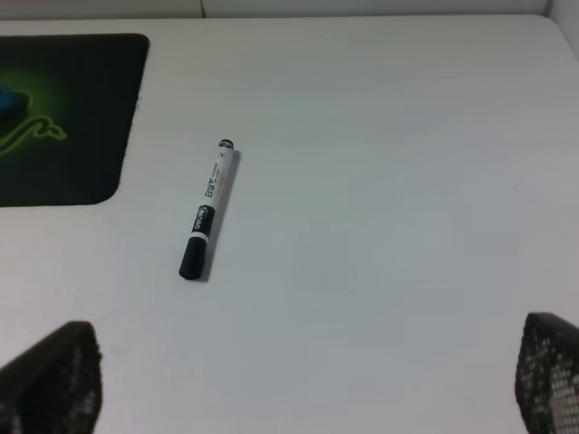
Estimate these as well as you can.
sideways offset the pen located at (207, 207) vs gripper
Roughly 2.7in left.
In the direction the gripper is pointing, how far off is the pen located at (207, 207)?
12.4in in the pointing direction.
